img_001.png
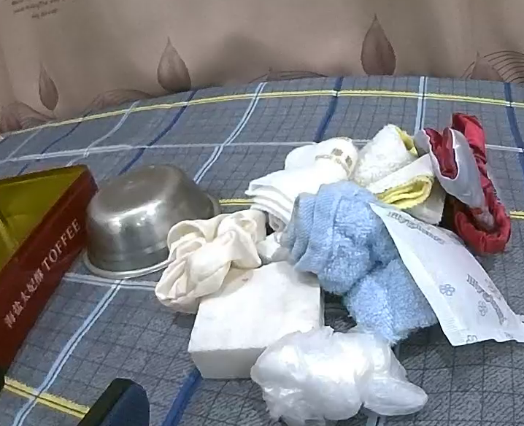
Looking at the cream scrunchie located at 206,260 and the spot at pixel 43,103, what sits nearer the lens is the cream scrunchie located at 206,260.
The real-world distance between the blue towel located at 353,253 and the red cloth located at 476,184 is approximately 88 mm.
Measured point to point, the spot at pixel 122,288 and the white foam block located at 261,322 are 142 mm apart.
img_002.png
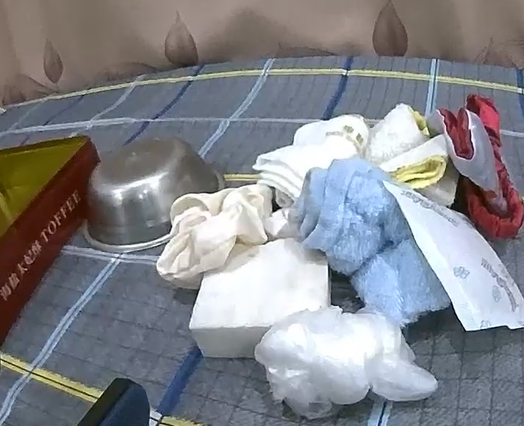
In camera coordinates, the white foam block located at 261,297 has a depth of 227 mm.
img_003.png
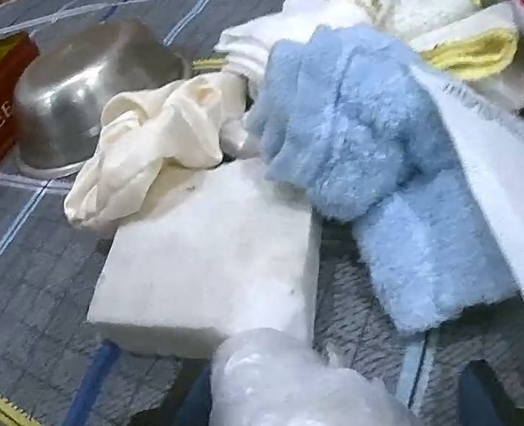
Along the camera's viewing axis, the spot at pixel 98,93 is 225 mm out.
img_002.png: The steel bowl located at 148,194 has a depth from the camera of 327 mm.
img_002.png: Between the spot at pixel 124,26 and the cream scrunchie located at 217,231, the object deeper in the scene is the spot at pixel 124,26.
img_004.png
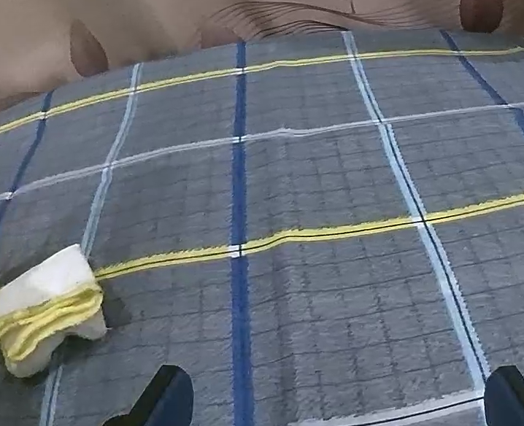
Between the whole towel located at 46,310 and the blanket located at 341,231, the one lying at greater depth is the blanket.
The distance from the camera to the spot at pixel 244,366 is 193 mm.
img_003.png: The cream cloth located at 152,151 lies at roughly 150 mm from the camera.
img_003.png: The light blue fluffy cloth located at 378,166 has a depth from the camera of 126 mm.
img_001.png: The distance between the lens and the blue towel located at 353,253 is 236 mm.
